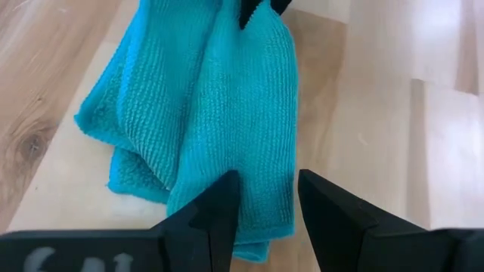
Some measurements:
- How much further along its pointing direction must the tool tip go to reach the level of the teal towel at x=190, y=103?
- It's 2.1 cm.
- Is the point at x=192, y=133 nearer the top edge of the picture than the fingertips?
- Yes.
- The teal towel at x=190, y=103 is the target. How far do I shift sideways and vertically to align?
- Jog 3.6 cm to the left and 3.1 cm up.
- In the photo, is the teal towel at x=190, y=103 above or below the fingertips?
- In the photo, the teal towel at x=190, y=103 is above the fingertips.
